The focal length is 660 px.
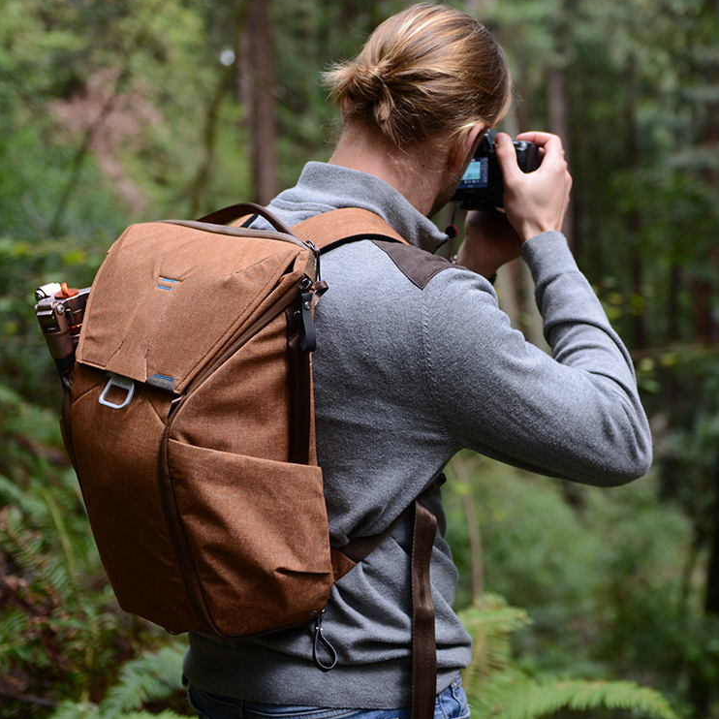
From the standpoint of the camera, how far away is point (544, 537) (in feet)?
25.5

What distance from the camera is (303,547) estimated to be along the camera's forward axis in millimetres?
1063

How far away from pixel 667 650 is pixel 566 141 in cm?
1576

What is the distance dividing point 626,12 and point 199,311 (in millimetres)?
18851

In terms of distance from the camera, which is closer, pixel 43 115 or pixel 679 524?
pixel 43 115

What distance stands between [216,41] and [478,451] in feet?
27.7

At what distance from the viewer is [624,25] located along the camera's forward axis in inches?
653

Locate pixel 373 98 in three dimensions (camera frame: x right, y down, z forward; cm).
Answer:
(3, -51, 129)

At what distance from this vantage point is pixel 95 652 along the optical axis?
2.67 m

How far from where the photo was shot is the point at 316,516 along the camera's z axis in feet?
3.55

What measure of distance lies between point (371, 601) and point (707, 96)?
12868mm

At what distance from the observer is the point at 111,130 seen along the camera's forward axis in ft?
31.9

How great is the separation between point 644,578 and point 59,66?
28.3ft

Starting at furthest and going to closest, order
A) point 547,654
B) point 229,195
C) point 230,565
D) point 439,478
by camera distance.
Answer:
point 229,195, point 547,654, point 439,478, point 230,565

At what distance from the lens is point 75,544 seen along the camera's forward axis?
125 inches

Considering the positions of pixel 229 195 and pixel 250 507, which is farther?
pixel 229 195

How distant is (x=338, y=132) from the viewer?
1487mm

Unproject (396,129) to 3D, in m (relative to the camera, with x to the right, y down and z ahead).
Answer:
(0.07, -0.45, 1.28)

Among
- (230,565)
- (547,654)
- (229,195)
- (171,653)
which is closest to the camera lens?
(230,565)

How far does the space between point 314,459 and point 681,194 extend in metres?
7.06

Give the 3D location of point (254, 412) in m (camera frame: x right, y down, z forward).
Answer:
(-0.16, 0.08, 1.02)

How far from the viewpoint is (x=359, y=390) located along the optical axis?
1101mm

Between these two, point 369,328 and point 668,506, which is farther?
point 668,506
